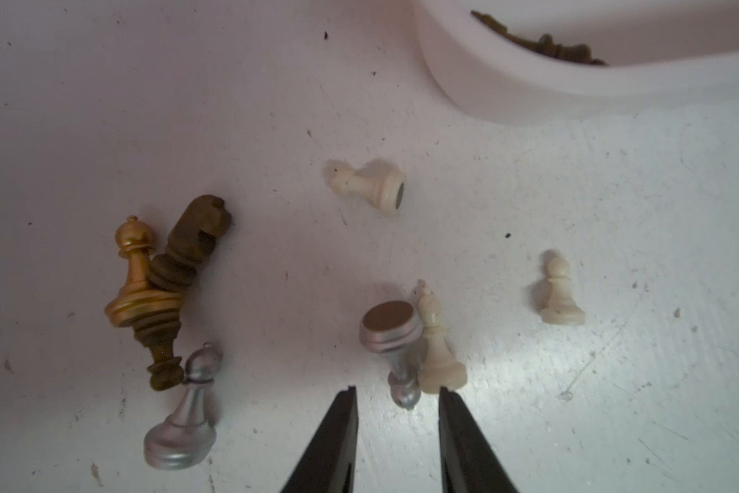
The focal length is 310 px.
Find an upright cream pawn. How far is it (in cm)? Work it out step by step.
Position in the image: (559, 292)
Opposite edges: (562, 258), (562, 324)
Size in the image = 324 - 258 = 66 px
Physical size ≈ 2.5 cm
Depth = focal length × physical size / size in the image = 310 × 2.5 / 66 = 11.7 cm
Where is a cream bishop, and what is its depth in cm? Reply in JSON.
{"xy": [437, 345], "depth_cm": 13.1}
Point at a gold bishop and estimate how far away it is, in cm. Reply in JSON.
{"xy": [131, 269], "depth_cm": 12.6}
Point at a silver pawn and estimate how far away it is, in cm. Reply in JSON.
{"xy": [182, 423], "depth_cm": 12.5}
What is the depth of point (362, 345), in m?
0.12
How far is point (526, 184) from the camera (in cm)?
12.7
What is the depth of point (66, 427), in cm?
14.4
